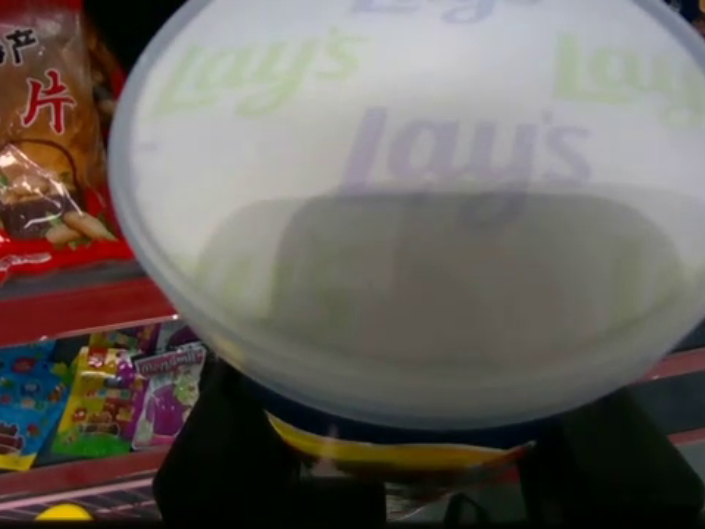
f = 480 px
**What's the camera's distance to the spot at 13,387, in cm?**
73.8 cm

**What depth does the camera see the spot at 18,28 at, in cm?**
37.8 cm

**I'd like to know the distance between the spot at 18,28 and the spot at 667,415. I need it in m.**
1.306 m

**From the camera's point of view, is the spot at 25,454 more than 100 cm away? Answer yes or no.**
No

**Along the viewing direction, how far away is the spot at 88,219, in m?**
0.357 m

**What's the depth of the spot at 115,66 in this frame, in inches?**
18.2 in

